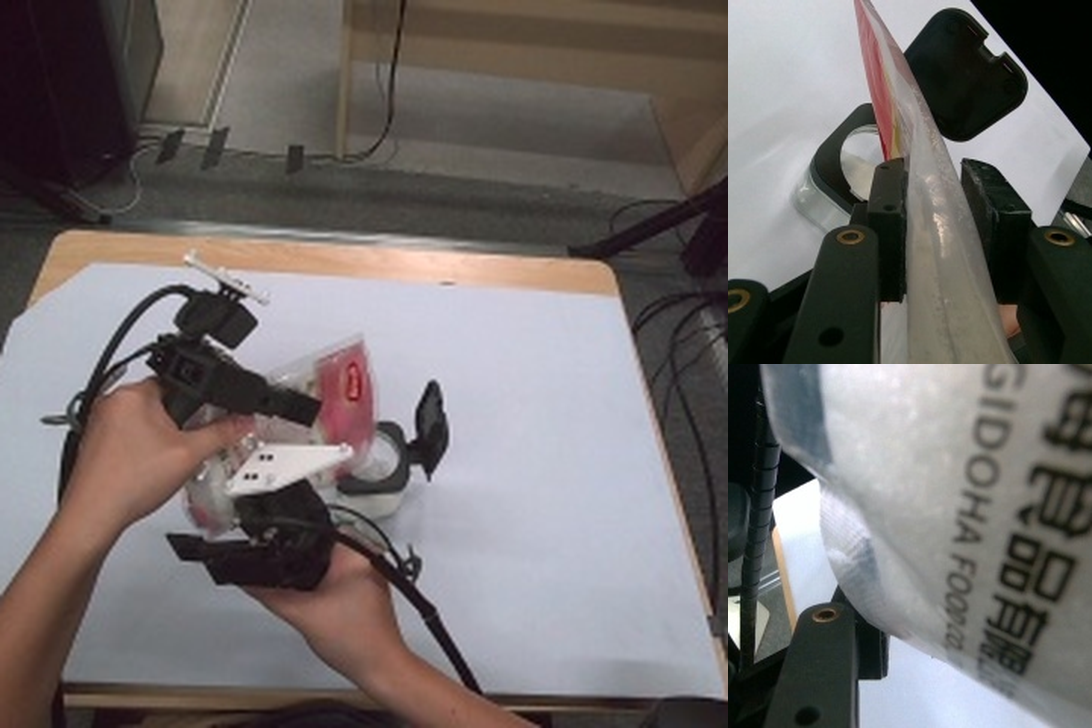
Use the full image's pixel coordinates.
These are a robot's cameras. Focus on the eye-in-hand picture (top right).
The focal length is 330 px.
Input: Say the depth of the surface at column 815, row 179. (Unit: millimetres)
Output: 203 mm
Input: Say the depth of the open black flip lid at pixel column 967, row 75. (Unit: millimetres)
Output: 199 mm
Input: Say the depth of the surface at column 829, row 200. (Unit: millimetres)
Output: 209 mm
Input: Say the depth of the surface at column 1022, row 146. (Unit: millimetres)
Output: 416 mm
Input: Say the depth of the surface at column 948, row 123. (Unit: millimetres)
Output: 228 mm
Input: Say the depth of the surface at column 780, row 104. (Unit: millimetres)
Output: 280 mm
